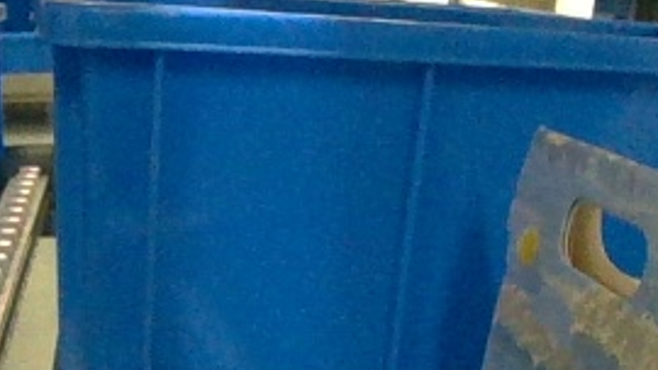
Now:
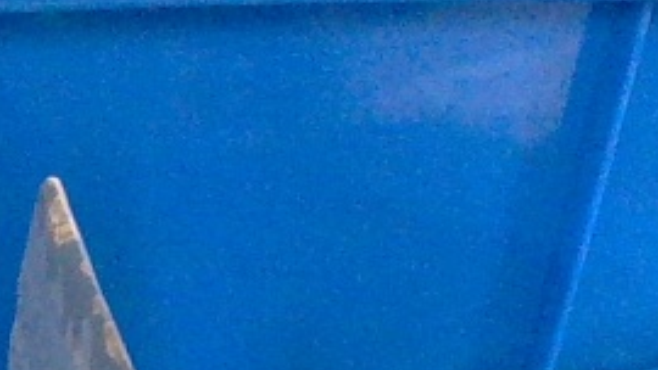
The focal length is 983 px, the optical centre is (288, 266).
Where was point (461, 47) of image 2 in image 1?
out of view
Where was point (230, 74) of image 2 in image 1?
[599, 117]
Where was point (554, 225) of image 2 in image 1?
out of view
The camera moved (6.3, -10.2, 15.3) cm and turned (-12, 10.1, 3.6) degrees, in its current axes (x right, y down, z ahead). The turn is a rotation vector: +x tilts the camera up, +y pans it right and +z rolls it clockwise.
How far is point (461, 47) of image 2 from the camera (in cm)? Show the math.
Same point in image 1: out of view, so can't triangulate
Depth: about 25.7 cm
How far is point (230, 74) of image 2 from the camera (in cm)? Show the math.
Same point in image 1: (599, 117)
Lens distortion: small
Without the rotation = (599, 117) rotated by (12, -10.1, -3.6) degrees = (412, -108)
Parallax in x = 412 - 230 = 182 px
Pixels from centre = 412 - 288 = 124 px
Depth = (focal length * move right - pixels from centre * move ahead) / parallax = (983 * 6.3 - 124 * 15.3) / 182 = (6192.9 - 1897.2) / 182 = 4295.7 / 182 = 23.6 cm
